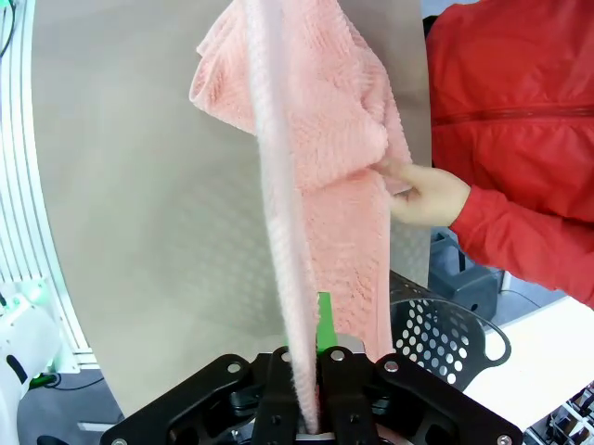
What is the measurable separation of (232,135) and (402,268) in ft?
1.136

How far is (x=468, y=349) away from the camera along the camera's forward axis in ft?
1.286

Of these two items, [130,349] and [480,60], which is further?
[130,349]

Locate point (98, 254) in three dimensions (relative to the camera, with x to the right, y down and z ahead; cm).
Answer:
(-29.4, 3.9, 43.7)

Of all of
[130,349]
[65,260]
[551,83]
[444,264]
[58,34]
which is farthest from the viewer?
[444,264]

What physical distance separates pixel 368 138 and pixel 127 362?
0.511 m

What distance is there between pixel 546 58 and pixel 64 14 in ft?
2.097

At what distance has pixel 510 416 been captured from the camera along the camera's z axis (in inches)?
32.95

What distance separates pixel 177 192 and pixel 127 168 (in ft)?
0.262

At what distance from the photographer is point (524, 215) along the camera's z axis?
34.9 cm

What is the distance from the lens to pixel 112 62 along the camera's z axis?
1.215 ft

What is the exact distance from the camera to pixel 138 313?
474 millimetres

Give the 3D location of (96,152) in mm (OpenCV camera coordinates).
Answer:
(-278, -105, 400)

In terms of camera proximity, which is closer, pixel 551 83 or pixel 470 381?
pixel 551 83

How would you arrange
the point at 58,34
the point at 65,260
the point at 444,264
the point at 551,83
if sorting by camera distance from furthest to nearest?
the point at 444,264
the point at 65,260
the point at 58,34
the point at 551,83

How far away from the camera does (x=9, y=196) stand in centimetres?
49.8

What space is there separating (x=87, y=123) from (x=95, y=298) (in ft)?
0.870

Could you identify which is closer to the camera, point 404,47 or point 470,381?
point 470,381

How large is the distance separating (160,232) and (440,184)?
1.223 ft

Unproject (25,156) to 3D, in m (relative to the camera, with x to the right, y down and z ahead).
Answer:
(-0.530, -0.141, 0.489)

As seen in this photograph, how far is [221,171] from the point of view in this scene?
17.52 inches

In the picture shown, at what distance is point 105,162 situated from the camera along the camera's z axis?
40.6cm

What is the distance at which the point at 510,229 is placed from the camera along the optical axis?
1.152 feet
